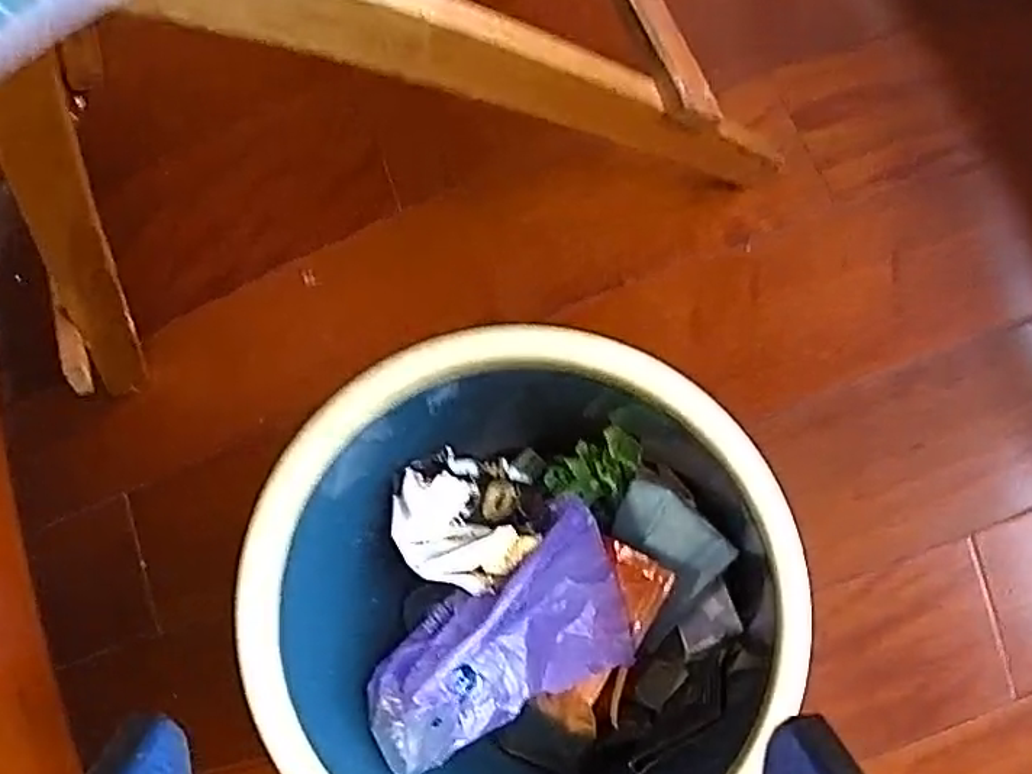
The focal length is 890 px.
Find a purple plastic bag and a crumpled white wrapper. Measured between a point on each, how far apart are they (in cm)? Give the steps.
Purple plastic bag: pixel (503, 641), depth ≈ 43.6 cm
Crumpled white wrapper: pixel (445, 518), depth ≈ 43.6 cm
Difference across the image ≈ 6.8 cm
Depth difference = 43.6 - 43.6 = 0.0 cm
Total distance = sqrt(difference across the image^2 + depth difference^2) = sqrt(6.8^2 + 0.0^2) = 6.8 cm
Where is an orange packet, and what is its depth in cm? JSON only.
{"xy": [641, 590], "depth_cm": 44.6}
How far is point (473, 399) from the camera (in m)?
0.41
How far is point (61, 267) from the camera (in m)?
0.44
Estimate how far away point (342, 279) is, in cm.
63.4
